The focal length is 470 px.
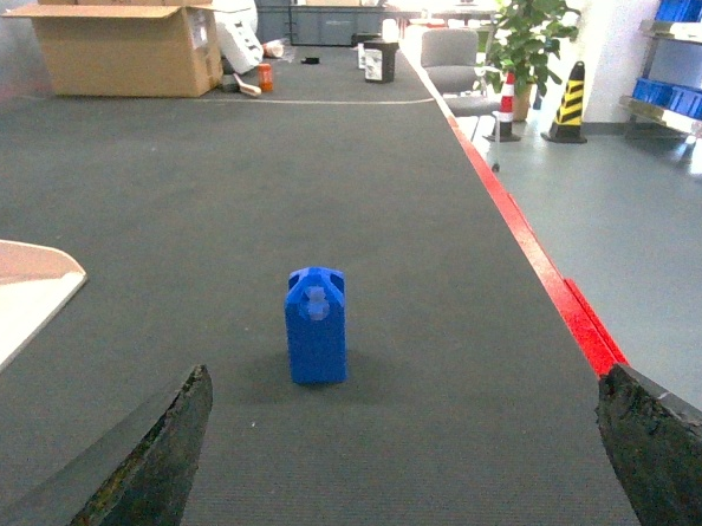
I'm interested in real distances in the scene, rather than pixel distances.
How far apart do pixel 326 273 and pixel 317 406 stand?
10.5cm

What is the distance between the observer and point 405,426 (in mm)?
353

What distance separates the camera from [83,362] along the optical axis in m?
0.42

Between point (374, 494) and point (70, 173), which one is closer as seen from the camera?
point (374, 494)

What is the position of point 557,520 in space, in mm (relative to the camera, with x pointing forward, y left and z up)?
(288, -129, -161)

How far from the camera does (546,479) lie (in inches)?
12.32

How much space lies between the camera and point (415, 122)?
120.1 cm

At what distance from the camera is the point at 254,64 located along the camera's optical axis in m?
1.92

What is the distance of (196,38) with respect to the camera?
4.762ft

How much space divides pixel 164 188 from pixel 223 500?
2.039ft

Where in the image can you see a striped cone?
(566, 99)

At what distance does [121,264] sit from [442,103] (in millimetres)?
1121

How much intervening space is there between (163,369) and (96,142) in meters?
0.83

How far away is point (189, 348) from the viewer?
0.43 meters

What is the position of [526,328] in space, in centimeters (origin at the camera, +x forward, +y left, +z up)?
(46.2, -17.3, -6.4)

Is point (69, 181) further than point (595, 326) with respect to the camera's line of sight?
Yes

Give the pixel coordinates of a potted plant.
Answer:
(528,34)

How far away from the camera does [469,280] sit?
0.54 metres
